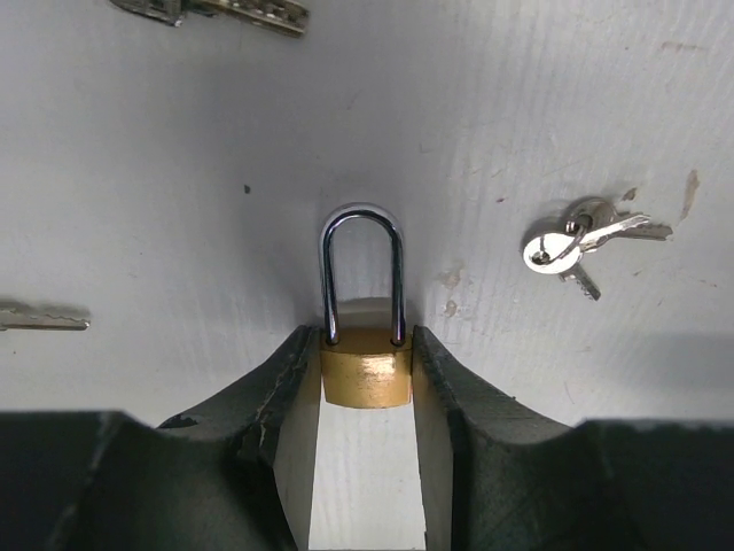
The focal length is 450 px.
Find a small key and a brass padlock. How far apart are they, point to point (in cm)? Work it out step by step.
Small key: pixel (14, 318), depth ~ 14.1 cm
Brass padlock: pixel (365, 362), depth ~ 14.1 cm
Difference in the image plane ~ 11.2 cm
Depth difference = 14.1 - 14.1 = 0.0 cm
Total distance = sqrt(difference in the image plane**2 + depth difference**2) = sqrt(11.2**2 + 0.0**2) = 11.2 cm
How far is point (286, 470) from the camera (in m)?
0.085
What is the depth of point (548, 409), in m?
0.180
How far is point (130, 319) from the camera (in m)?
0.146
